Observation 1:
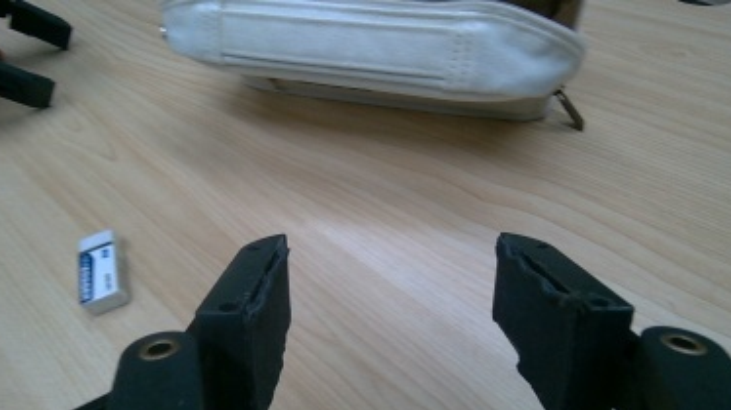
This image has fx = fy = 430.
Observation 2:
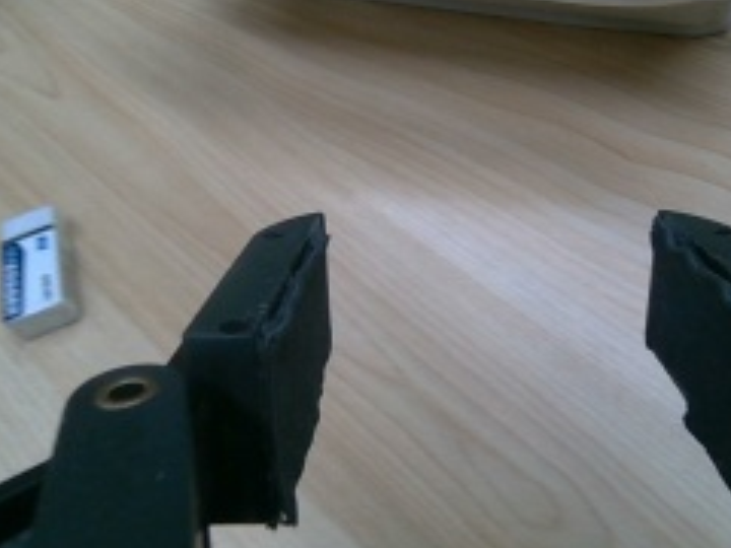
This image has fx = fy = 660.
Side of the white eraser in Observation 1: left.
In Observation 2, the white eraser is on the left.
